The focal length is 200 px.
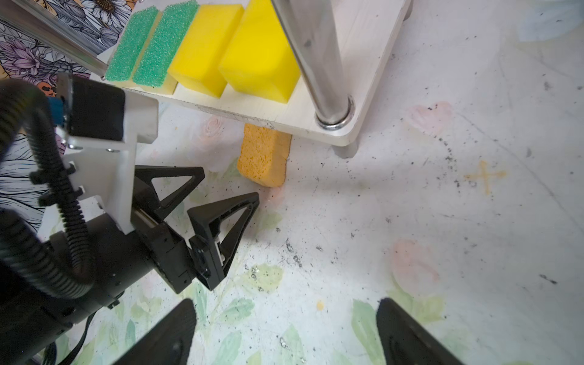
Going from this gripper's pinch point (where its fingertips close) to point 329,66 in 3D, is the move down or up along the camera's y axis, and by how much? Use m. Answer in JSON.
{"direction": "up", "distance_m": 0.118}

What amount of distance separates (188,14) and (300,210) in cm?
27.0

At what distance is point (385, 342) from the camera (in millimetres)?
86

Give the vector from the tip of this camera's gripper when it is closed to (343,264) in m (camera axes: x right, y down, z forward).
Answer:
(0.055, 0.013, 0.099)

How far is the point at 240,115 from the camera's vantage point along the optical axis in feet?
0.683

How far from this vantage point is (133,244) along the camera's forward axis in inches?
6.01

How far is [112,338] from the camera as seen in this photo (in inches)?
11.98

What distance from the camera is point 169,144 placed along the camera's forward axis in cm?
35.5

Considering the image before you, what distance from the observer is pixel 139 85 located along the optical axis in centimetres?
27.9

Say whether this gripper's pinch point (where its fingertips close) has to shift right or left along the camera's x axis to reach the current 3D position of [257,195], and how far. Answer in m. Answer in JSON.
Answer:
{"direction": "left", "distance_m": 0.029}

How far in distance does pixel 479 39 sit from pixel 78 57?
1.835 feet

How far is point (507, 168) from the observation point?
0.527ft

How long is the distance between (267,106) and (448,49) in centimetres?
18.5

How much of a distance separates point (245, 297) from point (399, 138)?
225mm

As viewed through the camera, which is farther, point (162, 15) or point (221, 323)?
point (162, 15)

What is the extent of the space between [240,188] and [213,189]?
1.83 inches

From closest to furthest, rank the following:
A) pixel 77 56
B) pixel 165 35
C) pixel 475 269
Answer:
pixel 475 269, pixel 165 35, pixel 77 56

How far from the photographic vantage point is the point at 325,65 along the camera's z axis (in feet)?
0.370

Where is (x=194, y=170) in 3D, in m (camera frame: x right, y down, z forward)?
(-0.112, -0.026, 0.249)

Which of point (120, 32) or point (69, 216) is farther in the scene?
point (120, 32)

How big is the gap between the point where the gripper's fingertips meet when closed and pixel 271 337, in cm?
14.1

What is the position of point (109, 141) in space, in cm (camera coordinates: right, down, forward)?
(-11.0, -3.0, 12.7)

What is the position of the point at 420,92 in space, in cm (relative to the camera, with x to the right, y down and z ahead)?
(13.2, -9.3, 20.1)

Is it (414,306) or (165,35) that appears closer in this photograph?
(414,306)

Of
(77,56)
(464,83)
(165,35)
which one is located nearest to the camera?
(464,83)

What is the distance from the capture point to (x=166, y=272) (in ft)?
0.504

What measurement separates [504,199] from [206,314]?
0.307 metres
